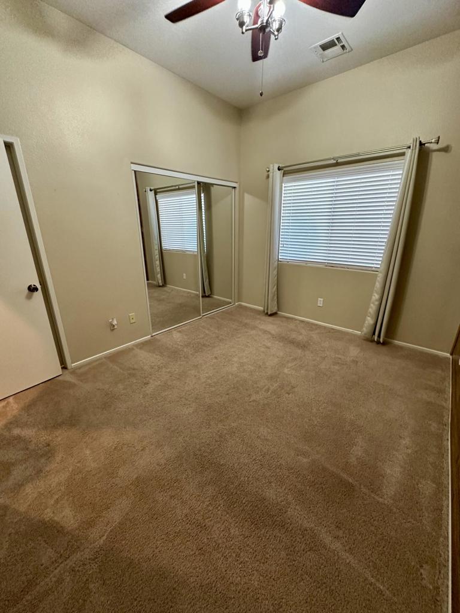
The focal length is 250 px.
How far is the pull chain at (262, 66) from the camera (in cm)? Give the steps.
Edges: (261, 42), (261, 97)
True size ≈ 36.4 cm
Size in the image = 97 - 42 = 55 px
Depth = focal length * true size / size in the image = 250 * 36.4 / 55 = 165.5 cm
